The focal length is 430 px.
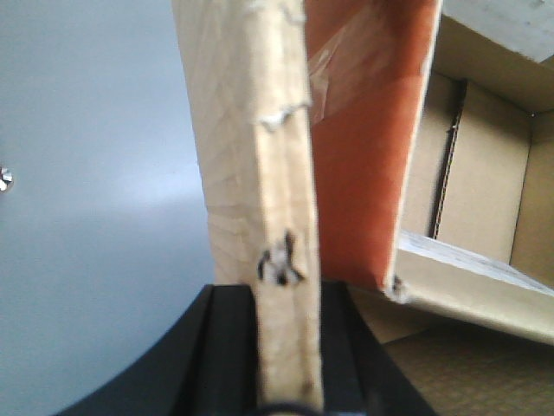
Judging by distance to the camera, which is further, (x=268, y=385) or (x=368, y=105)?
(x=368, y=105)

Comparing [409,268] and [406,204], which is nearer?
[409,268]

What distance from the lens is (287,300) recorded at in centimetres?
7.7

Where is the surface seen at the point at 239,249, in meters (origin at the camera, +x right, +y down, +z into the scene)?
(-0.007, 0.014, 0.103)

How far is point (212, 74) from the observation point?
4.66 inches

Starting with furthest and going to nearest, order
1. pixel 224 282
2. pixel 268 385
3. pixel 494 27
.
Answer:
pixel 494 27 > pixel 224 282 > pixel 268 385

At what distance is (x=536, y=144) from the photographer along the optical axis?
1.190 feet

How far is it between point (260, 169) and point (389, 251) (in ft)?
0.184

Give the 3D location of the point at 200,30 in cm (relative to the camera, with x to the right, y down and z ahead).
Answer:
(-2.0, -4.7, 12.7)

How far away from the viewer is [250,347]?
0.259 feet

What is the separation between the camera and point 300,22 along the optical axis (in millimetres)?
77

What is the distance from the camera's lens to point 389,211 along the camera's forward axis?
0.118 m

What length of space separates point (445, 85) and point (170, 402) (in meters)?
0.346

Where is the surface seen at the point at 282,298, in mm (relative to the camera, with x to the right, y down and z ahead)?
(3, 20, 77)

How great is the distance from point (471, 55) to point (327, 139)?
21.8 centimetres

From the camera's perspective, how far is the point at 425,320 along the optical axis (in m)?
0.308

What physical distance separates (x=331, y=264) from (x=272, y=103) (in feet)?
0.254

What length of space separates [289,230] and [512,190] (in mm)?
340

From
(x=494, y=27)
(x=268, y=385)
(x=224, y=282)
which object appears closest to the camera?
(x=268, y=385)

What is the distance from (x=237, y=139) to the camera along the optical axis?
9.2 centimetres

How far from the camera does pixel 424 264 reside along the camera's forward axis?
166 mm

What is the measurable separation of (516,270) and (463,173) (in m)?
0.081
